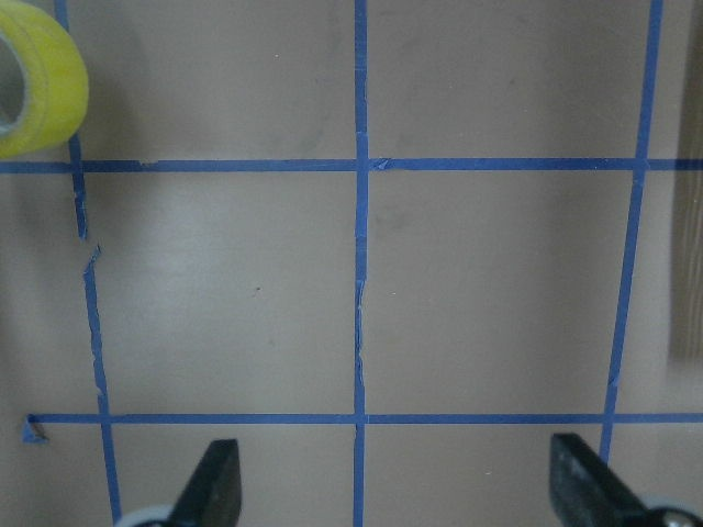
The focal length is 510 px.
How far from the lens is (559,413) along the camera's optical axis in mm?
485

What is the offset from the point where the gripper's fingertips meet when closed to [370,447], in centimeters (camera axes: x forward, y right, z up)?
(33.3, 0.1, -12.2)

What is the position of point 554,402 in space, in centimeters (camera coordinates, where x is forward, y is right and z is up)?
(48.2, 18.6, -13.5)

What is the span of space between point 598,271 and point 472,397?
0.534ft

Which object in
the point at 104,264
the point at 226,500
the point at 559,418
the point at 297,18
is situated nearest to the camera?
the point at 226,500

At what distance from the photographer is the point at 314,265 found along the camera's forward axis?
0.45 metres

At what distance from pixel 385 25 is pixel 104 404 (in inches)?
16.76

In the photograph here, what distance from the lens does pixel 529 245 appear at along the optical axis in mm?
449

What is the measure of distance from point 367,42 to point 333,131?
7.6cm

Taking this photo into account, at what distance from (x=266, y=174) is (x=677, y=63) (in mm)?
353

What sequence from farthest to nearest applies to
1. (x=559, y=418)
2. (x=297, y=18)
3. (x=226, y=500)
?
(x=559, y=418)
(x=297, y=18)
(x=226, y=500)

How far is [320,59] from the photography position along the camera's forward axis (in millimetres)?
414

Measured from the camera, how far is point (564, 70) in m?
0.42

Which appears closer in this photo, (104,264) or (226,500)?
(226,500)

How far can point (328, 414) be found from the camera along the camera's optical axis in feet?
1.59

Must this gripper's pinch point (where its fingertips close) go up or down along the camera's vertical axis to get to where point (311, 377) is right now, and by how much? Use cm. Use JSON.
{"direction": "down", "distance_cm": 5.0}

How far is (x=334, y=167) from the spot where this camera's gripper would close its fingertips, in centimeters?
30.9

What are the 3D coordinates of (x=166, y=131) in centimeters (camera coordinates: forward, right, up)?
(42.7, -16.1, 10.9)

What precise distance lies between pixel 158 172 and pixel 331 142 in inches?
5.91

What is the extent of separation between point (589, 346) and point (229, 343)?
13.12 inches

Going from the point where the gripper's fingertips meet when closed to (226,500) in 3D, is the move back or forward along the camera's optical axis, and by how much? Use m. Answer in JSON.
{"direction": "back", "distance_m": 0.030}

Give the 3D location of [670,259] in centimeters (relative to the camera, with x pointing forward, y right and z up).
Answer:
(45.1, 27.9, 0.0)

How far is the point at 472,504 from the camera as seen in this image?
1.663 ft

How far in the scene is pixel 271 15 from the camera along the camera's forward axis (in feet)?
1.33

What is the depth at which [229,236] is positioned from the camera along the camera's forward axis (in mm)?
447

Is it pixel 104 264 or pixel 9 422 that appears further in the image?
pixel 9 422

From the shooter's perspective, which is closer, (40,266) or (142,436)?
(40,266)
